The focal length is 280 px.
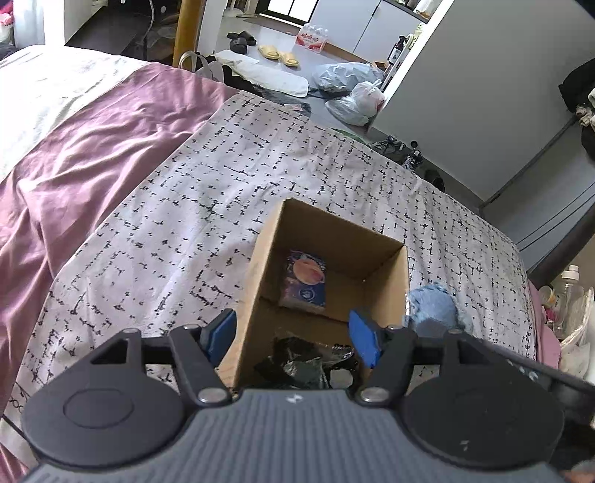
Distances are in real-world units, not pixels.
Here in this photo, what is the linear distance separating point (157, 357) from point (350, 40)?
268.5 centimetres

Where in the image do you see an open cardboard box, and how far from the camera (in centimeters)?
(387, 290), 30.8 centimeters

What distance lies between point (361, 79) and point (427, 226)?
1242mm

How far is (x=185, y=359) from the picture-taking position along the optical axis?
0.07 meters

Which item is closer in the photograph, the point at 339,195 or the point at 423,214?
the point at 339,195

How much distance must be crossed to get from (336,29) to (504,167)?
180.1cm

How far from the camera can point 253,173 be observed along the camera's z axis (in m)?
0.43

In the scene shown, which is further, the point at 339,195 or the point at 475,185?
the point at 475,185

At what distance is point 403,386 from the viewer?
64mm

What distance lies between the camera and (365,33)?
1.81 m

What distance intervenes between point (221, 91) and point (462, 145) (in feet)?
4.51

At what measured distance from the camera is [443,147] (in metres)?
1.34

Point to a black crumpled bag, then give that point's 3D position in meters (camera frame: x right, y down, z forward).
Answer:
(298, 362), at (0.004, 0.110, 0.252)

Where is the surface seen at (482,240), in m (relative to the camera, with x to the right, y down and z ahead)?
(0.437, -0.018, 0.534)

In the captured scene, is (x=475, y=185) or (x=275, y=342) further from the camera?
(x=475, y=185)

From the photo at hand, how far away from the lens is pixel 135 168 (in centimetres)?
35.5

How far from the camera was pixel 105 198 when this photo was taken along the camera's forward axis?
318mm

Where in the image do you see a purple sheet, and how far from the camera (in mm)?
(86,156), 338 mm

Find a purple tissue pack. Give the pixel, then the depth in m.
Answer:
(306, 279), 0.313 m

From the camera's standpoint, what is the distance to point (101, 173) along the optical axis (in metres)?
0.34

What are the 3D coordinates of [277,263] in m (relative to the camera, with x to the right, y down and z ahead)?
(-0.019, 0.018, 0.337)
